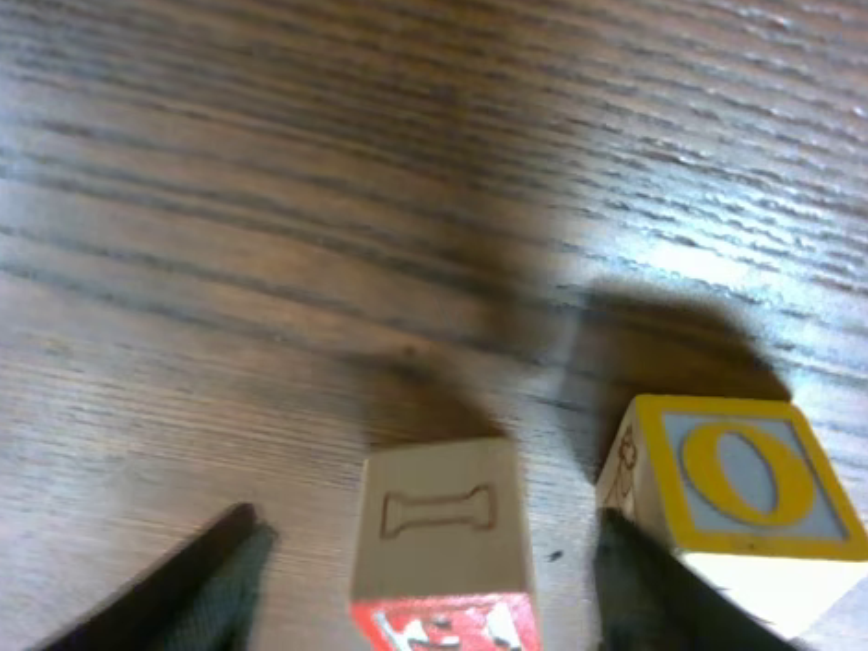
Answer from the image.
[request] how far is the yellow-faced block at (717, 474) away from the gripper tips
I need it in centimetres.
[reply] 4.7 centimetres
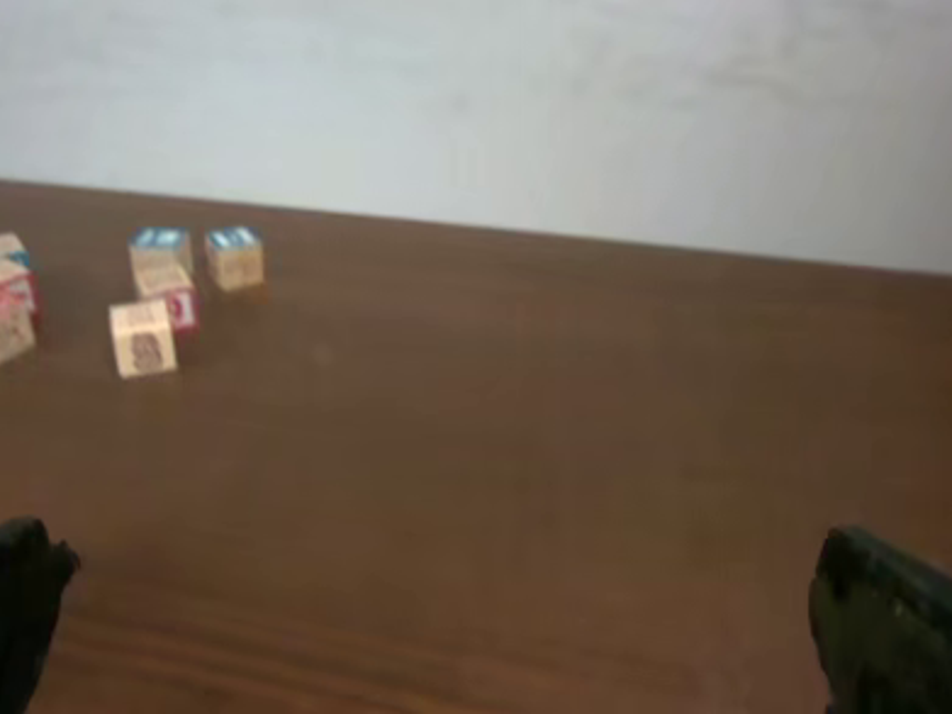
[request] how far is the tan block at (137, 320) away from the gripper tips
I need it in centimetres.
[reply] 37.7 centimetres
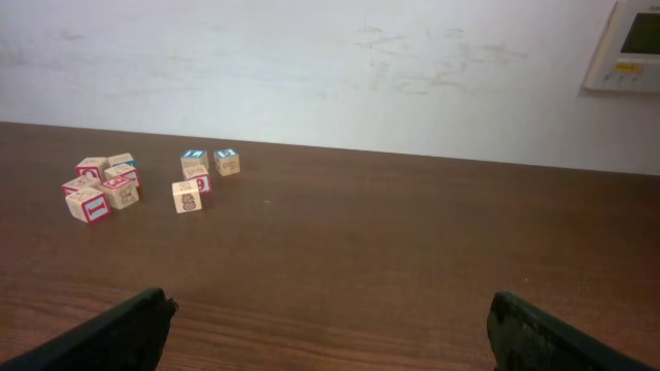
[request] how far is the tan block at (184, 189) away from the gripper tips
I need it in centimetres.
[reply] 37.5 centimetres
